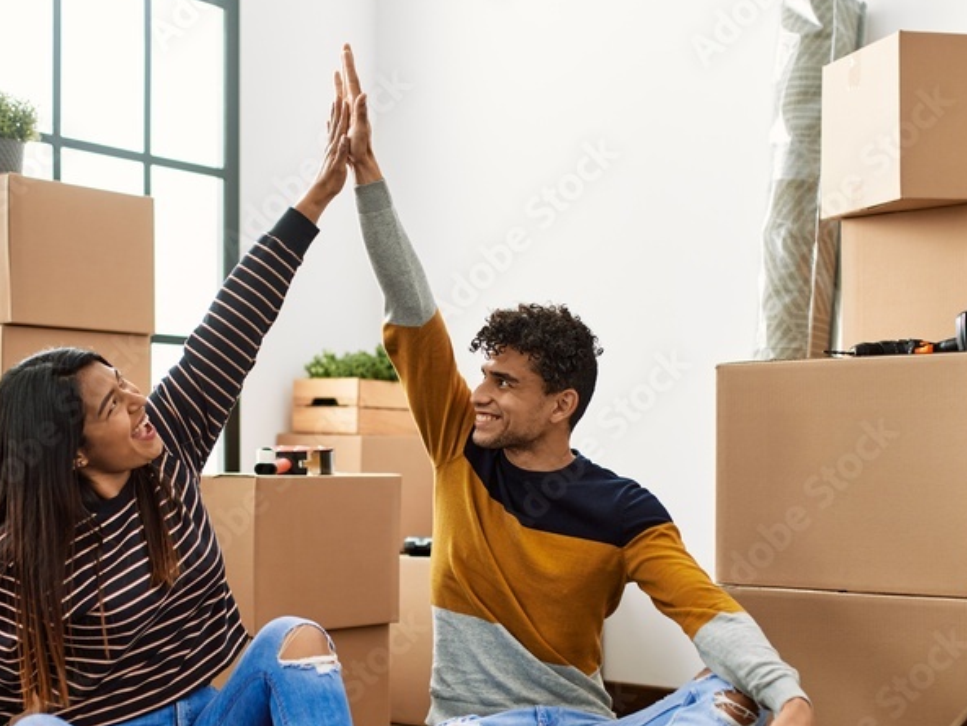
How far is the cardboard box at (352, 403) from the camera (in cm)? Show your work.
Opposite edges: (291, 405), (408, 407)
Actual span ≈ 33.4 cm
Apparent span = √((408 - 291)² + (407 - 405)²) = 117 px
Focal length ≈ 1440 px
Depth = focal length × actual span / apparent span = 1440 × 33.4 / 117 = 411.1 cm
